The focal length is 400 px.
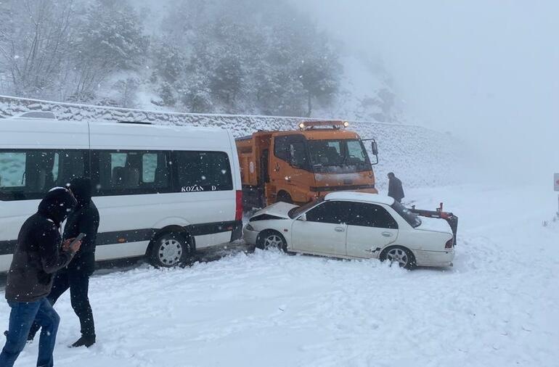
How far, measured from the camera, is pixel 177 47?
27859mm

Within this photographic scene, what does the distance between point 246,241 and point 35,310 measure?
5.70m

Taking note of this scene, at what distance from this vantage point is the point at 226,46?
28562 mm

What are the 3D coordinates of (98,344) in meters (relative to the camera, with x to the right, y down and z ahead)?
(-1.84, 1.64, 4.04)

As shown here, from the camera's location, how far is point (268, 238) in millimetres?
8297

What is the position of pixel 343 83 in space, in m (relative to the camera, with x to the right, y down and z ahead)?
(6.45, -10.21, 40.50)

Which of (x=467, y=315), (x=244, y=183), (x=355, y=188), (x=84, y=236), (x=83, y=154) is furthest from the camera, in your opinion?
(x=244, y=183)

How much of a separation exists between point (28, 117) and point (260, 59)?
1047 inches

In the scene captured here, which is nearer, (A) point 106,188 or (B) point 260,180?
(A) point 106,188

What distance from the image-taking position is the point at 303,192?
10.6 meters

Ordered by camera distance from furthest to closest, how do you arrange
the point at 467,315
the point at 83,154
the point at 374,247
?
the point at 374,247
the point at 83,154
the point at 467,315

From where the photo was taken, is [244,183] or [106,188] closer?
[106,188]

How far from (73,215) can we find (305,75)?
28.8 m

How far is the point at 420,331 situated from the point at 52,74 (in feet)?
63.6

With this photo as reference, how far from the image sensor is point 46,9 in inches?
709

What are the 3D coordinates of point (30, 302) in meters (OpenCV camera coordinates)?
(-1.93, 0.92, 3.09)

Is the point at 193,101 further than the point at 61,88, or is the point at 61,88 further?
the point at 193,101

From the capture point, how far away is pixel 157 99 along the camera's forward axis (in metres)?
22.5

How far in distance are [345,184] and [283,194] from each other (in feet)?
6.07

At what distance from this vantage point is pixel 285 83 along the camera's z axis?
2984 centimetres

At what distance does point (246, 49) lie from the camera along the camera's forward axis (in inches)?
1294

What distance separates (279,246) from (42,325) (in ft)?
17.2

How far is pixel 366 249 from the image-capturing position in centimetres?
772
